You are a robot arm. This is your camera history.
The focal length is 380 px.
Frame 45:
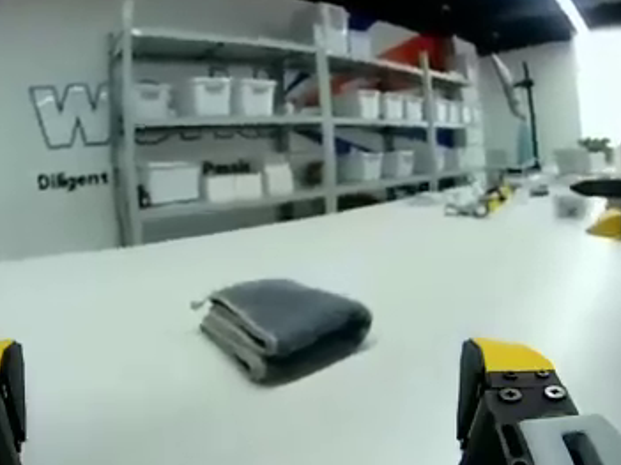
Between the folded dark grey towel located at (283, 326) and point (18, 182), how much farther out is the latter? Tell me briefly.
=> 5.9 feet, approximately.
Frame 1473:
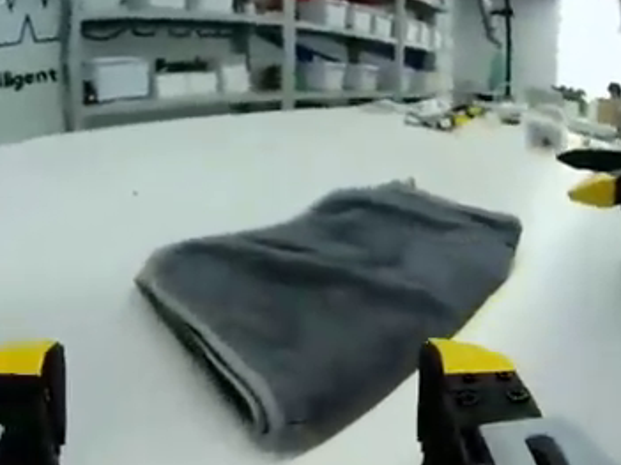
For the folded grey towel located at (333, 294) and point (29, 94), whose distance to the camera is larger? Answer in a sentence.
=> The more distant is point (29, 94).
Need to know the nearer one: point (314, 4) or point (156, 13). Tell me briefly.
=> Going with point (156, 13).
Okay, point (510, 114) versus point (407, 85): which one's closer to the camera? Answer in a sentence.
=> The nearer one is point (510, 114).
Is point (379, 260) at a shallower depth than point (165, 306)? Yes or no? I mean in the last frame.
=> no
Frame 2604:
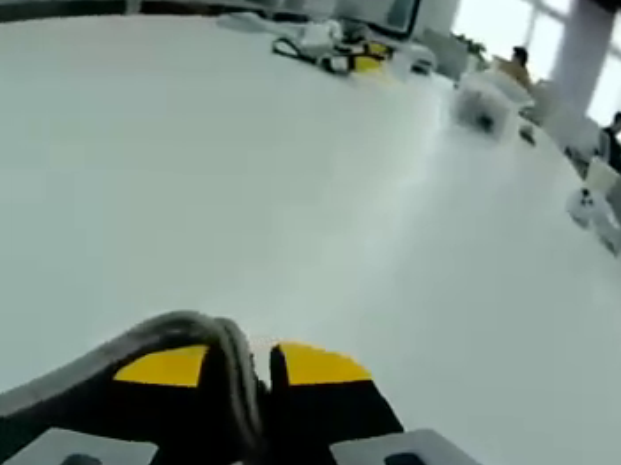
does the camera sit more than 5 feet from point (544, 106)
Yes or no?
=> yes
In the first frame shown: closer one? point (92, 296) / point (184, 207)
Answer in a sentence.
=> That's point (92, 296).
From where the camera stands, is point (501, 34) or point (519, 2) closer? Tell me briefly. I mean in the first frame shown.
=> Closer: point (519, 2)
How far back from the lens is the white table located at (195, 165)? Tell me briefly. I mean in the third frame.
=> 0.9 feet, roughly.
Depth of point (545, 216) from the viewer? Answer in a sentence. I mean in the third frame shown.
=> Point (545, 216) sits about 1.5 feet away.
